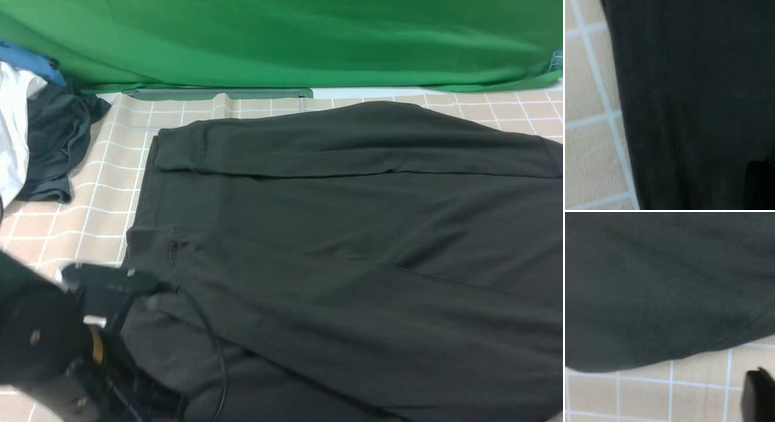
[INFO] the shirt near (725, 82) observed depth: 13.6 centimeters
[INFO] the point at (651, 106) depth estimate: 13.4 centimeters
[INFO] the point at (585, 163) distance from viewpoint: 13.7 centimeters
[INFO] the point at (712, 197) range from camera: 14.5 centimeters
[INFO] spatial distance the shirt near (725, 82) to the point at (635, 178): 5.9 centimeters
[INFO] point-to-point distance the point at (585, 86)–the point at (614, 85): 1.2 centimeters
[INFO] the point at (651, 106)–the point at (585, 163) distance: 3.9 centimeters
